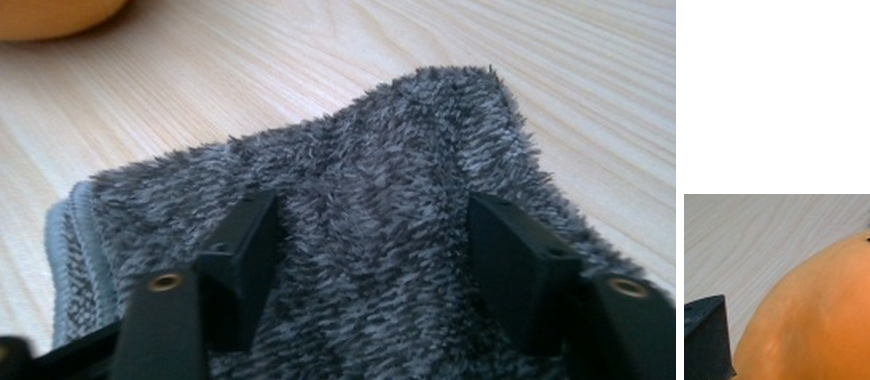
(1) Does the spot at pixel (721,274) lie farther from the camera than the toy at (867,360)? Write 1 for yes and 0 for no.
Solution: 1
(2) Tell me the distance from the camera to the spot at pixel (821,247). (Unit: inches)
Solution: 13.4
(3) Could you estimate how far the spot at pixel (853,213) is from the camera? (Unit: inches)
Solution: 14.8
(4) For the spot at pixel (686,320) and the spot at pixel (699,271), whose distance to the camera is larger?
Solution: spot at pixel (699,271)
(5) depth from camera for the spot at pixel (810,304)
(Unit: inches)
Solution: 3.7
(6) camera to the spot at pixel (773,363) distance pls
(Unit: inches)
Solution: 3.9
